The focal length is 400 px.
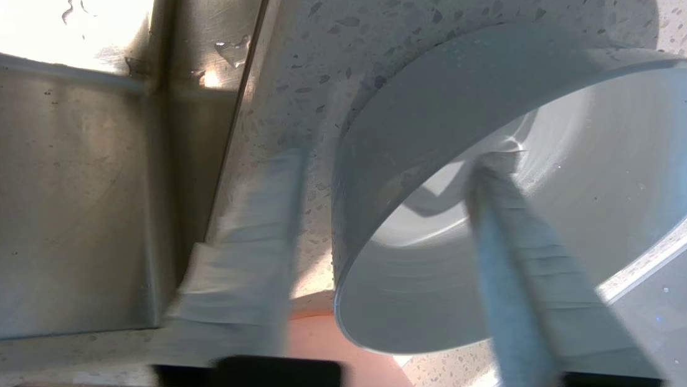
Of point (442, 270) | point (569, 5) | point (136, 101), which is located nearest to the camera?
point (569, 5)

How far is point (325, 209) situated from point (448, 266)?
0.062 m

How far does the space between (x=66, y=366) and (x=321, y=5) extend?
20.0cm

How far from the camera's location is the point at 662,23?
0.144 m

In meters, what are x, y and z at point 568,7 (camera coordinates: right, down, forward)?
(0.072, -0.060, 0.127)

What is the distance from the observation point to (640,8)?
5.37 inches

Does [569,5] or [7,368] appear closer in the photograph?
[569,5]

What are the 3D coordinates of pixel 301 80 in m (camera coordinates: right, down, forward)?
(-0.012, -0.033, 0.116)

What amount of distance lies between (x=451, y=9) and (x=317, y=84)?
4.4cm

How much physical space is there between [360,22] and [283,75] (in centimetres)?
2.6

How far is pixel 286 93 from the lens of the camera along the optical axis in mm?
118

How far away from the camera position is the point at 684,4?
0.141 m

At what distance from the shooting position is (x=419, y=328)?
16.1cm

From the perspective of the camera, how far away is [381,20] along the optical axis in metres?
0.111

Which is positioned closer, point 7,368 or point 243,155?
point 243,155

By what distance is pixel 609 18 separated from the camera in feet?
0.443

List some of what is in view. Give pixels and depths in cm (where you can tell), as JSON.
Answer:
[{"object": "pale pink bowl", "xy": [335, 349]}, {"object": "counter", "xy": [447, 7], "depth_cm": 11.4}]

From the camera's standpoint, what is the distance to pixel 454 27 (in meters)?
0.119
